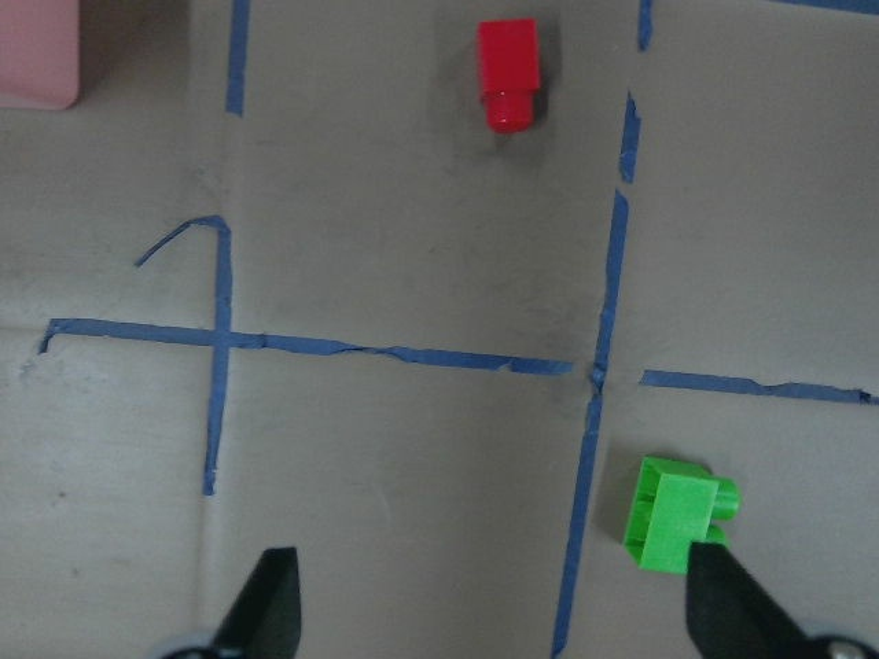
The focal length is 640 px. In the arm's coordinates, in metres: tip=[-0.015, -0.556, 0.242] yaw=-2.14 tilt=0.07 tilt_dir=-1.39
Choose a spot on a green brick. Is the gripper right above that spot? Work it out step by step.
Green brick: at (675, 516)
Spot straight below the gripper: (444, 394)
Offset right in the picture ≈ 0.138 m
Offset up in the picture ≈ -0.074 m
Picture right, in the arm's axes = (cos(yaw), sin(yaw)) = (cos(-2.14), sin(-2.14)) = (-0.539, -0.842)
Picture up, in the arm's axes = (-sin(yaw), cos(yaw)) = (0.842, -0.539)
Move = offset right * picture right + offset up * picture up = 0.138 * (-0.539, -0.842) + (-0.074) * (0.842, -0.539) = (-0.137, -0.076) m
Target = tip + move = (-0.015, -0.556) + (-0.137, -0.076) = (-0.152, -0.632) m
Length of the move = sqrt((-0.137)^2 + (-0.076)^2) = 0.157 m
Lined up (within 0.02 m)? 0.157 >= 0.02, so no
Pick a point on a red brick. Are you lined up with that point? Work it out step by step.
Red brick: at (508, 69)
Spot straight below the gripper: (444, 394)
Offset right in the picture ≈ 0.039 m
Offset up in the picture ≈ 0.186 m
Picture right, in the arm's axes = (cos(yaw), sin(yaw)) = (cos(-2.14), sin(-2.14)) = (-0.539, -0.842)
Picture up, in the arm's axes = (-sin(yaw), cos(yaw)) = (0.842, -0.539)
Move = offset right * picture right + offset up * picture up = 0.039 * (-0.539, -0.842) + 0.186 * (0.842, -0.539) = (0.136, -0.133) m
Target = tip + move = (-0.015, -0.556) + (0.136, -0.133) = (0.121, -0.689) m
Length of the move = sqrt(0.136^2 + (-0.133)^2) = 0.190 m
Lined up (within 0.02 m)? 0.190 >= 0.02, so no
